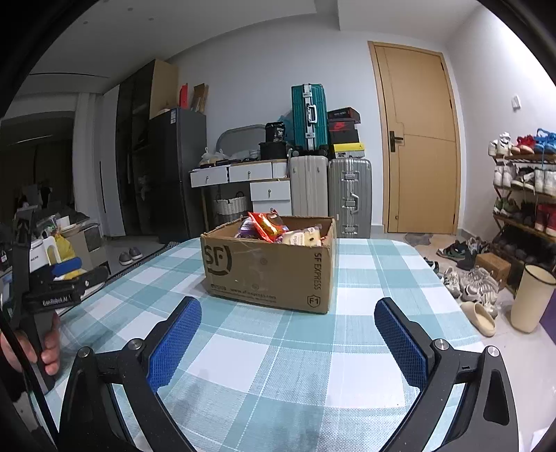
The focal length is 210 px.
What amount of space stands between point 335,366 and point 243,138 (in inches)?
90.62

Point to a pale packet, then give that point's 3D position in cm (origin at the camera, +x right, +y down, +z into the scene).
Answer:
[300,236], at (2.0, -0.7, 32.7)

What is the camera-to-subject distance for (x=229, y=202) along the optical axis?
1.848 meters

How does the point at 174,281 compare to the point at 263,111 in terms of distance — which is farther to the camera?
the point at 263,111

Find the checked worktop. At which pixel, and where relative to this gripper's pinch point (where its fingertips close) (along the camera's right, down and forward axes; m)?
(278, 364), offset (-0.012, 0.096, 0.074)

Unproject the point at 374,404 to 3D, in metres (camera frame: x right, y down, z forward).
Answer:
(0.079, 0.149, 0.140)

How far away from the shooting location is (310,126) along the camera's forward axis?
1550 mm

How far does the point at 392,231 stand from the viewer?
2.105 meters

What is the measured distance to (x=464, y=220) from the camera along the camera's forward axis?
1.784 meters

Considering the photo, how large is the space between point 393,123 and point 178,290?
7.494 feet

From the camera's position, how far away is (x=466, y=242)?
51.46 inches

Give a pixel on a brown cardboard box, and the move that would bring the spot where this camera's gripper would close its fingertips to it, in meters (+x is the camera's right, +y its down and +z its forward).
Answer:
[269, 269], offset (-0.026, 0.000, 0.154)

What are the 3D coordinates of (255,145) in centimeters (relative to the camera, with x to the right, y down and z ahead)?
(-34.4, -100.9, 206.2)

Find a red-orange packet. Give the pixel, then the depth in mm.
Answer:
(266,226), 350 mm

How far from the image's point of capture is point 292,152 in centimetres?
167.5

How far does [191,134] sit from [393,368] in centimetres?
242.9

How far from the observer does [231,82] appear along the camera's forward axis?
6.269ft

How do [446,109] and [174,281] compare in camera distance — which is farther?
[446,109]

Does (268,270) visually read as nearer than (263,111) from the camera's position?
Yes

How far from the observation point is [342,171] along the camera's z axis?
5.093 ft

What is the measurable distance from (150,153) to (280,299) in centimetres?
246.0
